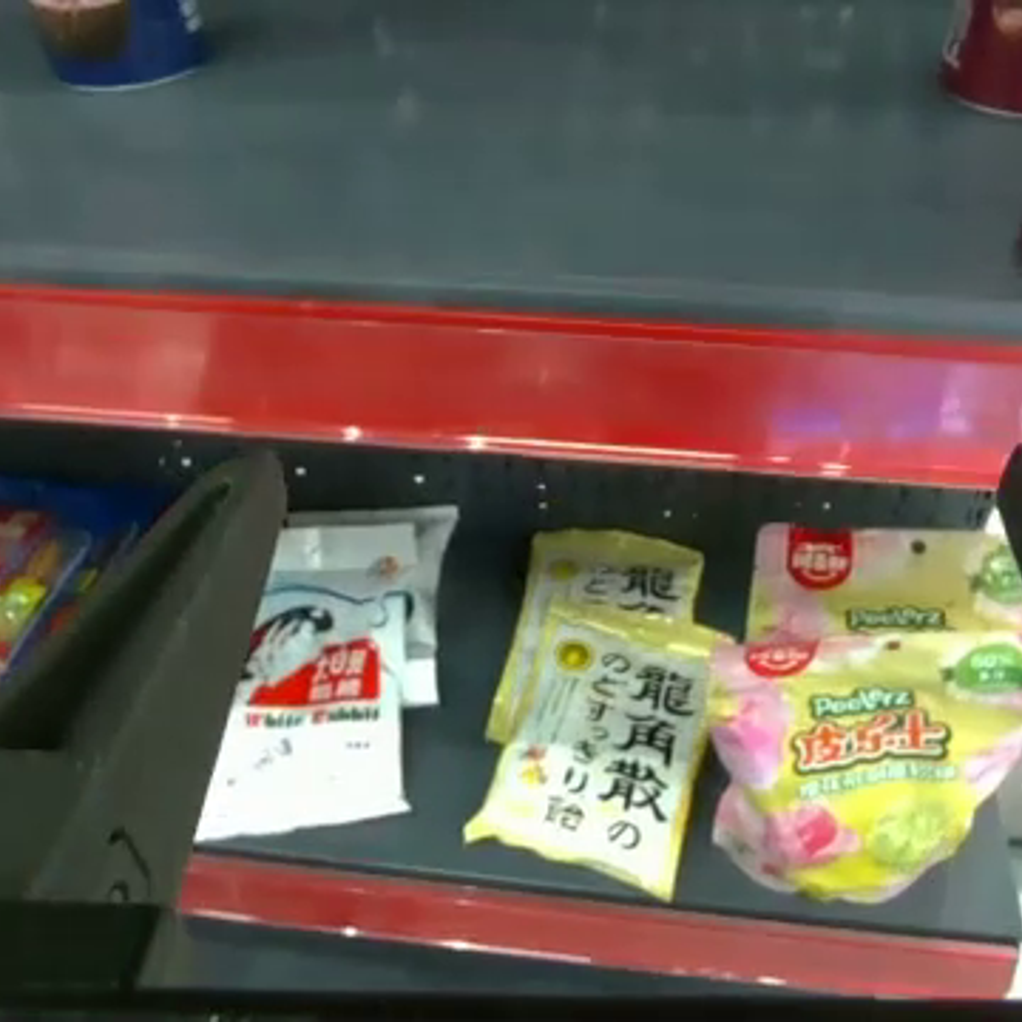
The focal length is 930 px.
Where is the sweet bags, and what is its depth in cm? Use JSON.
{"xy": [637, 742], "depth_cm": 61.2}
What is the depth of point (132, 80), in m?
0.372
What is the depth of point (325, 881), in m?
0.577
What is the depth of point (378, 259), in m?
0.260
